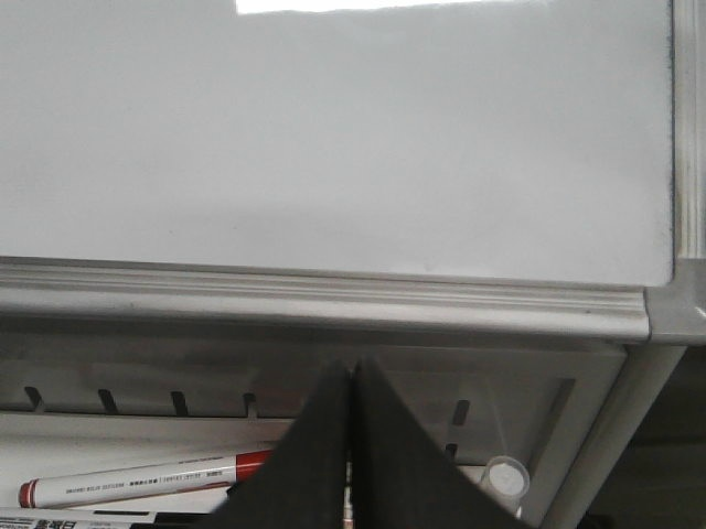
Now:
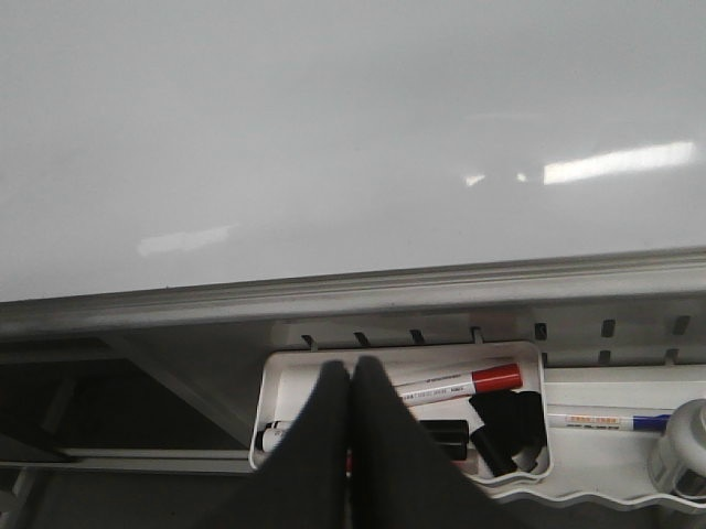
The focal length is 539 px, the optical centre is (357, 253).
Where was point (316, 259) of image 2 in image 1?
[40, 233]
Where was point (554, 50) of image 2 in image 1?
[361, 57]
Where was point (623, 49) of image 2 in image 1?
[425, 71]
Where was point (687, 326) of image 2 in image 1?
[467, 415]
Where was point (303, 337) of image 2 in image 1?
[27, 391]
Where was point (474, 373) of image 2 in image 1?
[240, 455]
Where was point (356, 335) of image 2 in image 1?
[101, 394]
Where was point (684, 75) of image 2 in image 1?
[476, 108]
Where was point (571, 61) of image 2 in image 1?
[376, 71]
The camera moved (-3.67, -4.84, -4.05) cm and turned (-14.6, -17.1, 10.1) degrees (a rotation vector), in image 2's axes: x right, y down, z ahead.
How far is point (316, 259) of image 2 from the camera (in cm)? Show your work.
Same point in image 1: (40, 233)
Lens distortion: small
Without the rotation = (40, 233) rotated by (14.6, 17.1, -10.1) degrees = (213, 140)
Disparity in y = 140 − 259 = -119 px
Pixels from centre = 140 − 253 = -113 px
Depth = (focal length × move down − pixels from centre × move ahead) ÷ disparity = (539 × (-4.84) − (-113) × (-4.05)) ÷ (-119) = (-2608.76 − 457.65) ÷ (-119) = -3066.41 ÷ (-119) = 25.8 cm
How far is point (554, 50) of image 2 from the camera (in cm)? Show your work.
Same point in image 1: (361, 57)
Lens distortion: small
Without the rotation = (361, 57) rotated by (14.6, 17.1, -10.1) degrees = (484, -144)
Disparity in y = -144 − 50 = -194 px
Pixels from centre = -144 − 253 = -397 px
Depth = (focal length × move down − pixels from centre × move ahead) ÷ disparity = (539 × (-4.84) − (-397) × (-4.05)) ÷ (-194) = (-2608.76 − 1607.85) ÷ (-194) = -4216.61 ÷ (-194) = 21.7 cm
